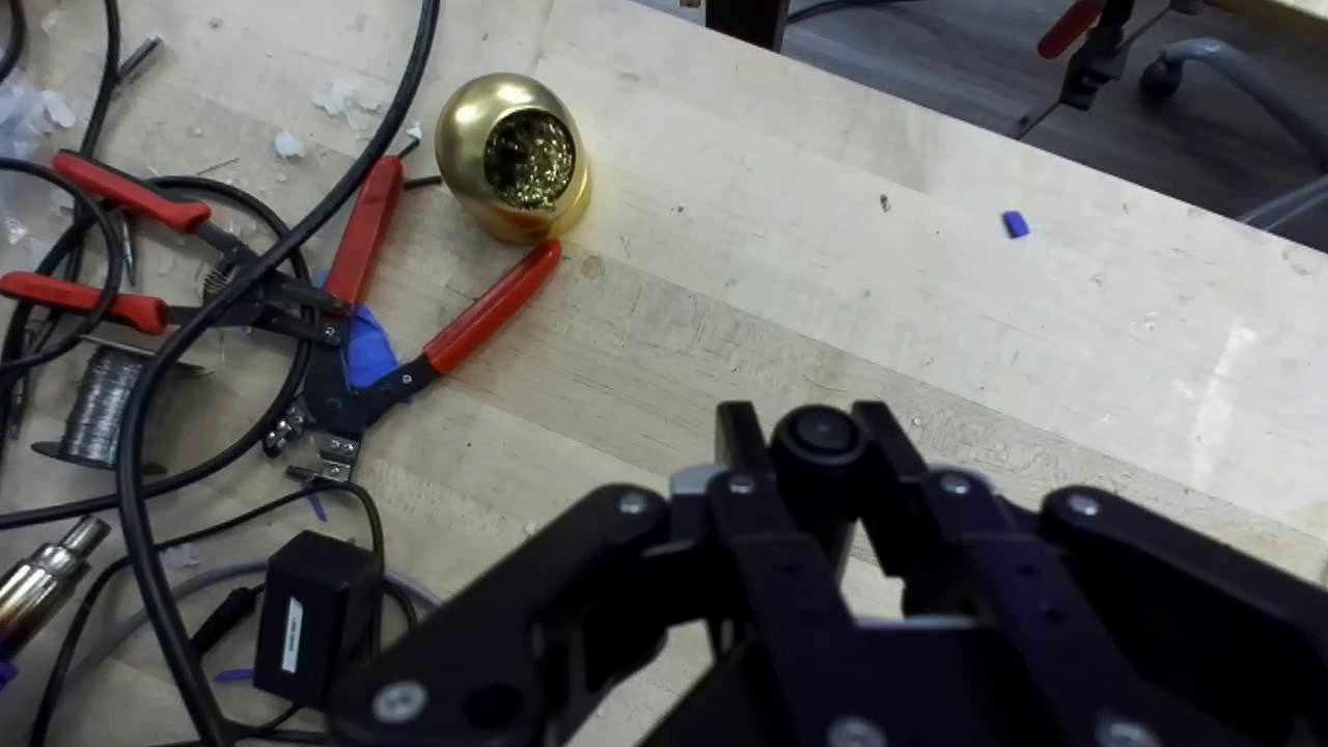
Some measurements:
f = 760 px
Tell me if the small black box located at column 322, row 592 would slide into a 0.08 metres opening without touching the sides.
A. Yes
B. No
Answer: A
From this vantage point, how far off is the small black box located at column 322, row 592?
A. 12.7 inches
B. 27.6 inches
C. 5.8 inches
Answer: A
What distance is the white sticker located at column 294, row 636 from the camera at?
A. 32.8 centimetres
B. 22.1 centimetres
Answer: A
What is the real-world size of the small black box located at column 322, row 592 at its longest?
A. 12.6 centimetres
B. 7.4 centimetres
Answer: B
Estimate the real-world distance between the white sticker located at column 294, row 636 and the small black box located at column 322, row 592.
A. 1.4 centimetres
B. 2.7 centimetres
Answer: B
